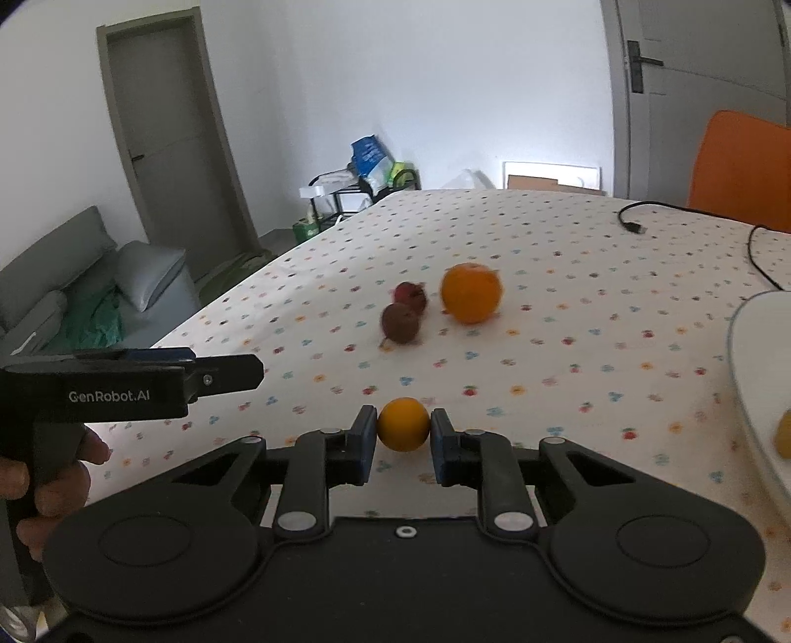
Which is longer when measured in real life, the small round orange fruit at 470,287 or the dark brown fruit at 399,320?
small round orange fruit
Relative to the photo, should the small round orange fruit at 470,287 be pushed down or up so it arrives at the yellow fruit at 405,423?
down
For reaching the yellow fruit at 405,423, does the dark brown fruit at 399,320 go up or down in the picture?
down
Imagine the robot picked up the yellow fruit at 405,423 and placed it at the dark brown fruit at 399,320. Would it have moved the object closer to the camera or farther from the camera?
farther
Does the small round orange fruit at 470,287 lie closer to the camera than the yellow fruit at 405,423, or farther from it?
farther
